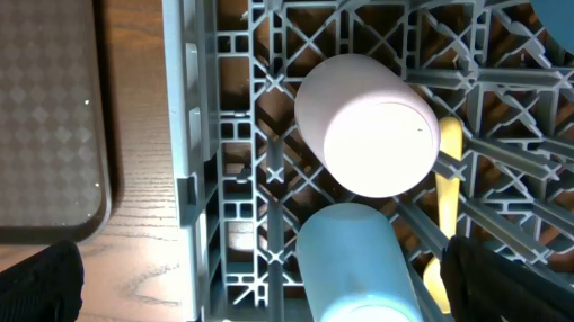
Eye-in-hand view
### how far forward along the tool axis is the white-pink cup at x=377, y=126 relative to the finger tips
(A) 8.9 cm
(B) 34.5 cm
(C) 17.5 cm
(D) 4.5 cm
A

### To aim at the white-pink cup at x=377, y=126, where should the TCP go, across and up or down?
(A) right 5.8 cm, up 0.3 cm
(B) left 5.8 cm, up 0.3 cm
A

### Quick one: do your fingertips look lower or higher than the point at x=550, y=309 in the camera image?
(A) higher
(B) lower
A

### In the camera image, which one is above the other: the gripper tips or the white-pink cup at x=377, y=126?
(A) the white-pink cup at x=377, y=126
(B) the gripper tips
A

